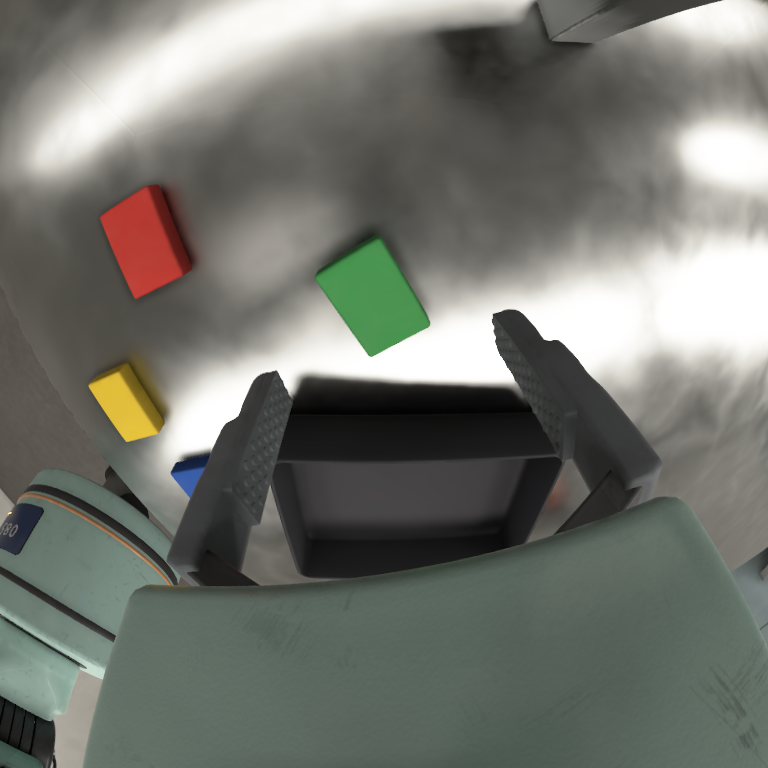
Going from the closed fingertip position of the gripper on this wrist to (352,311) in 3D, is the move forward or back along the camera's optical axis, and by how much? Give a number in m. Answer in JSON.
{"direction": "forward", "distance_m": 0.049}

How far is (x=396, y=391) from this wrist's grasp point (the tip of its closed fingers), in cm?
9.3

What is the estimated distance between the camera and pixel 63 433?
4.582 ft

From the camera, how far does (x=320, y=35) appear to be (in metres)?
0.117

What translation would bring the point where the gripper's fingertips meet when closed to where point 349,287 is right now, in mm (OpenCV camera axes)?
(-18, -38, 42)

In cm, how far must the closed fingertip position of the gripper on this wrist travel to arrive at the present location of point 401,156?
10.2

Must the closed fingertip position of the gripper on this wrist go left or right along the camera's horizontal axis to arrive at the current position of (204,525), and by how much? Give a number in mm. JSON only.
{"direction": "left", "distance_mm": 43}

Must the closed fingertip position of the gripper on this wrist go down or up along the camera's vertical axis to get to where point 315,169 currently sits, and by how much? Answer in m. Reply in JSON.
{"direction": "up", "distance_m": 0.095}

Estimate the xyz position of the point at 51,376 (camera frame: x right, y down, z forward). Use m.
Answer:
(-0.266, -0.006, 0.210)

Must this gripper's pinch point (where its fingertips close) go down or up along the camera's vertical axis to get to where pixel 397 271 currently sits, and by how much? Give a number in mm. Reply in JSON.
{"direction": "up", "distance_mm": 45}

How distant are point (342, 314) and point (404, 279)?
36 millimetres

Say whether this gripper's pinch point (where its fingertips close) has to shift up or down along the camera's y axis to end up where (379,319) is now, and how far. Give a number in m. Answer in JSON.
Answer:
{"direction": "up", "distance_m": 0.024}

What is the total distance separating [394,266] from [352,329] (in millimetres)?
39

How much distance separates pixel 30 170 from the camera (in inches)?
5.05

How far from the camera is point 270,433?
0.115 metres

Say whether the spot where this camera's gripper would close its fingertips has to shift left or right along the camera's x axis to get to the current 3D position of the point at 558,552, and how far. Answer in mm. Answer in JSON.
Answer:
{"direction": "right", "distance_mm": 19}

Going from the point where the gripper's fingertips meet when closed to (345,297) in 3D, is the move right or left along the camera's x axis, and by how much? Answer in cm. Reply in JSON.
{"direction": "left", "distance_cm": 2.0}

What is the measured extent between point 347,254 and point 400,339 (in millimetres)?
52

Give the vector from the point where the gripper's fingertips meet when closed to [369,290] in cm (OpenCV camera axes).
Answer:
(-0.8, -3.7, 4.3)

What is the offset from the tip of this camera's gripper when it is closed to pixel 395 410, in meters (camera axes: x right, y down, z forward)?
(0.006, 0.026, 0.100)
